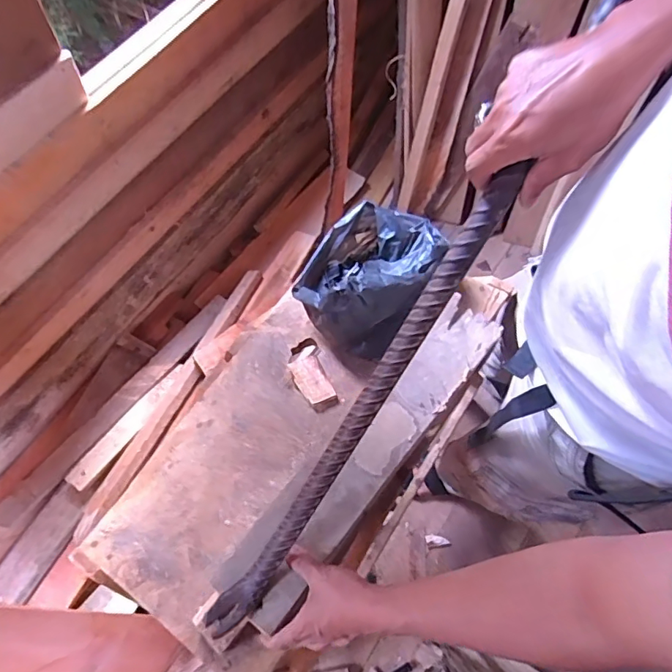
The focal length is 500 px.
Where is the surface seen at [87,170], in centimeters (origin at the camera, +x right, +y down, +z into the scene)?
(-48.0, -32.0, 97.3)

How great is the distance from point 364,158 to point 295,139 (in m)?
0.284

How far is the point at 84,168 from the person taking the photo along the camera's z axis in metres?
0.967

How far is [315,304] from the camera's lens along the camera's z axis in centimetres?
70.6

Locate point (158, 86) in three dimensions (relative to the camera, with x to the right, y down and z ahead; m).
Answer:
(-0.354, -0.497, 1.005)

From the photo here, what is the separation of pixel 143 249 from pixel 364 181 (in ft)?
2.375

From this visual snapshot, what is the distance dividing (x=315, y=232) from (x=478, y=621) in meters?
1.235

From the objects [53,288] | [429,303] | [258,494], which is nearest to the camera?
[429,303]

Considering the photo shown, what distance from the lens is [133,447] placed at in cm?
119.3

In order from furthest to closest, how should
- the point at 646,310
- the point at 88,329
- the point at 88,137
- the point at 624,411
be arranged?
the point at 88,329 > the point at 88,137 > the point at 624,411 > the point at 646,310

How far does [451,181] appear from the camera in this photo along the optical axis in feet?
4.892

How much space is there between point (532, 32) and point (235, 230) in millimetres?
915

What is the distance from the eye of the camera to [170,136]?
3.631 feet

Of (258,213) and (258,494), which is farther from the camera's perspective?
(258,213)

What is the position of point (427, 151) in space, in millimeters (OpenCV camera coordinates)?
(249, -506, 1377)

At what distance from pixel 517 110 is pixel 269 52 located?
3.471 feet

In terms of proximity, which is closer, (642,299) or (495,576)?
(642,299)

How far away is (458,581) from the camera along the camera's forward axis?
42.5 cm

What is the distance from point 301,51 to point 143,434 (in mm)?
1052

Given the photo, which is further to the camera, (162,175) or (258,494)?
(162,175)

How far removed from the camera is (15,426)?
1.193m

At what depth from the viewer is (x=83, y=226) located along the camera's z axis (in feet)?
3.411

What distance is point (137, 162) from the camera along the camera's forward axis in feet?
3.531
